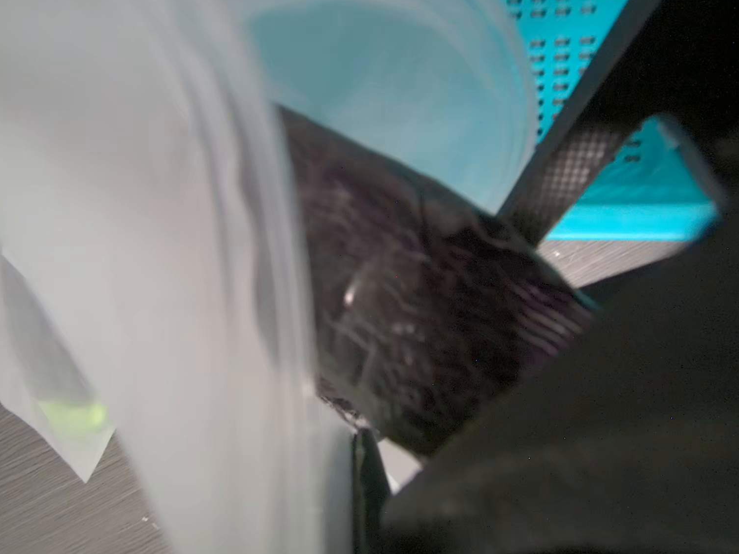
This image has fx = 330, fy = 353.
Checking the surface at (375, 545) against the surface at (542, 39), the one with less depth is the surface at (375, 545).
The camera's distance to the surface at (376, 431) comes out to eight centimetres.
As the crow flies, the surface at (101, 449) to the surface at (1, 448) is eleven centimetres.
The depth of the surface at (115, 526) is twenty-eight centimetres.
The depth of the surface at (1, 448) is twenty-eight centimetres.
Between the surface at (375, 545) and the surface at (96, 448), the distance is thirty-two centimetres.
